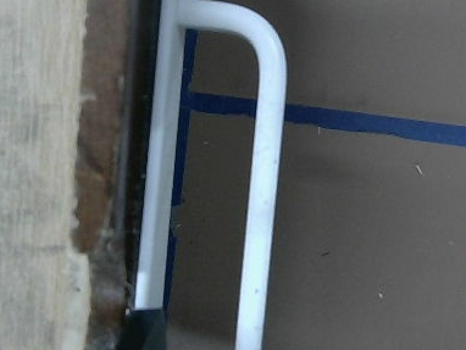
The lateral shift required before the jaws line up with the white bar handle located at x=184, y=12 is 0.04 meters left.
